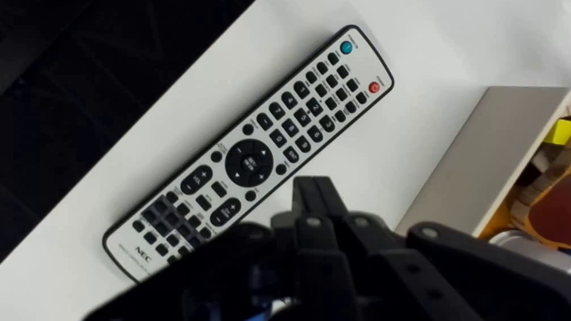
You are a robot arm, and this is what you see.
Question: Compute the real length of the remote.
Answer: around 20.5 cm

